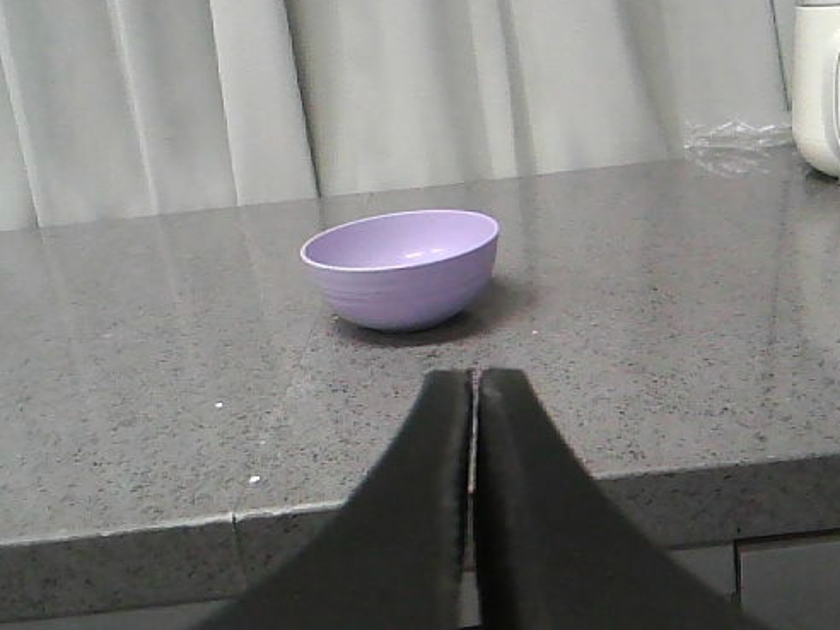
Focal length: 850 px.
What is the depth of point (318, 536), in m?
0.076
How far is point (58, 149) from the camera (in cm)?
98.0
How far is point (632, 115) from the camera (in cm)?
99.3
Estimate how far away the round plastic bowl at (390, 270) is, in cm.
53.7
